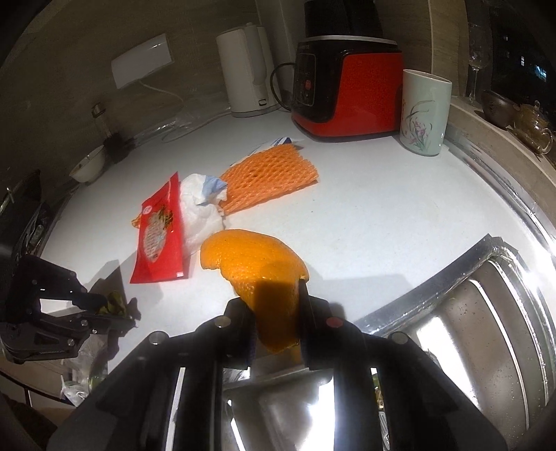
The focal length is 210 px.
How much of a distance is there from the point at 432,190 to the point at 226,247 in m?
0.27

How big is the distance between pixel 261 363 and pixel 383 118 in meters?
0.40

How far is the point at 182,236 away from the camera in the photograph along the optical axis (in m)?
0.21

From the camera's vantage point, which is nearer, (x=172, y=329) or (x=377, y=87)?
(x=172, y=329)

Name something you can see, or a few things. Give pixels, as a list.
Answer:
- sink (487, 312)

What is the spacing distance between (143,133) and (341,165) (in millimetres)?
648

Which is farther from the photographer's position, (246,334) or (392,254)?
(392,254)

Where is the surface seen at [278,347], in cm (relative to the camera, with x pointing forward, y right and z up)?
(8.9, 0.0, -5.6)

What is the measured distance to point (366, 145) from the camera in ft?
1.06

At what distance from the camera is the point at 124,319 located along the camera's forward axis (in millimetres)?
164

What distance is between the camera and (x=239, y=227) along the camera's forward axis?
24.2cm

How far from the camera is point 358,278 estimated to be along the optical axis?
178 mm

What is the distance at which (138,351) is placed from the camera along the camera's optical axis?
5.5 centimetres

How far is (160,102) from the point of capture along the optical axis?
507 mm

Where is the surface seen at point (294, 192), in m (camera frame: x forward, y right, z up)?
(0.269, 0.021, 0.046)

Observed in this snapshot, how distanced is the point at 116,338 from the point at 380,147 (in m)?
0.47

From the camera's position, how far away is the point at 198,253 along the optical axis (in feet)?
0.74

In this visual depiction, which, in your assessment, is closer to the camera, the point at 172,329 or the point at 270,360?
the point at 270,360
